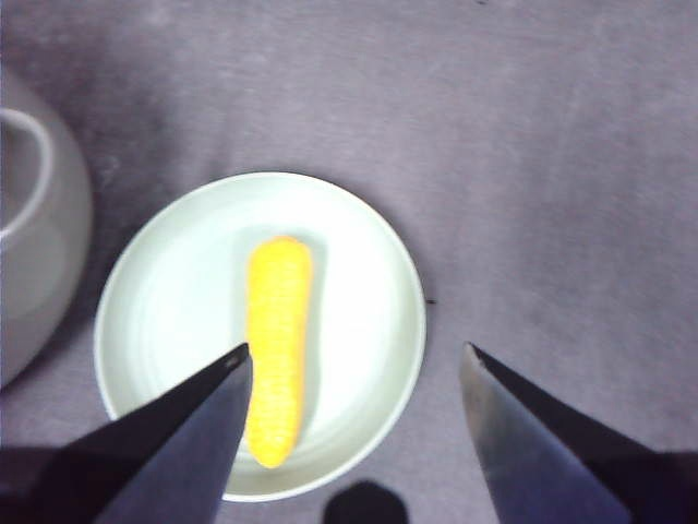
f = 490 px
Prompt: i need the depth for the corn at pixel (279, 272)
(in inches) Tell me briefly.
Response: Depth: 11.7 inches.

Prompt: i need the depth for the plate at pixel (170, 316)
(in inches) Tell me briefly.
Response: Depth: 12.9 inches.

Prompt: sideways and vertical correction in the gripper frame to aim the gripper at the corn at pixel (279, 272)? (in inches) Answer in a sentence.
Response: The in-plane displacement from the gripper axis to the corn at pixel (279, 272) amounts to 1.8 inches to the left and 1.6 inches down.

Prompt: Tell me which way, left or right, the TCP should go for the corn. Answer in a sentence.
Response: The answer is left.

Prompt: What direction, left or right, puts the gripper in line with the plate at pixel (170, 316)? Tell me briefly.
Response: My answer: left.

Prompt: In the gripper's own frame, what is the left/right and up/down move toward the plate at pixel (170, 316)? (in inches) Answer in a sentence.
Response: Shift 4.9 inches to the left and 3.2 inches down.

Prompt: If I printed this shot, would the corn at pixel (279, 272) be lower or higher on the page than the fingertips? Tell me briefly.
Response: In the shot, the corn at pixel (279, 272) appears higher than the fingertips.

